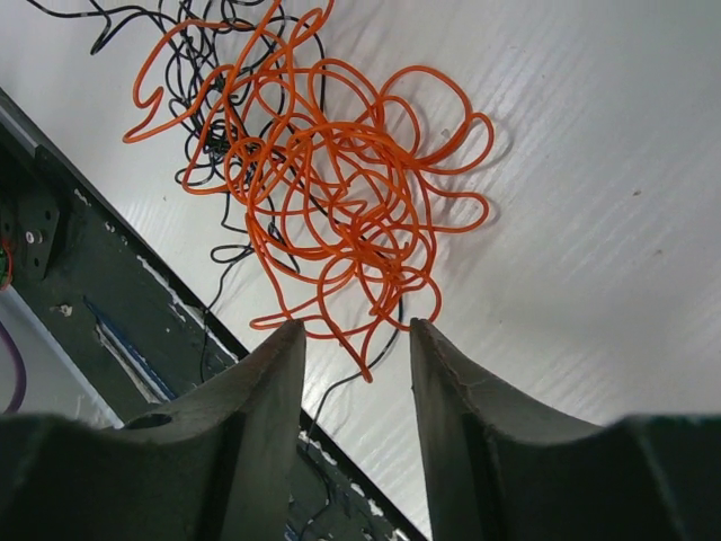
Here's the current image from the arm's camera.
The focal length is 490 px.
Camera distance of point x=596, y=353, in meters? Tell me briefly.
I'd estimate 0.174 m.
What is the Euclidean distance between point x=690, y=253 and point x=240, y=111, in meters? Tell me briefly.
It comes to 0.193 m.
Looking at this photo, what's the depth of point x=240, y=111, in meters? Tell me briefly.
The camera is 0.231 m from point x=240, y=111.
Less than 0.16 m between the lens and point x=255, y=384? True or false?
true
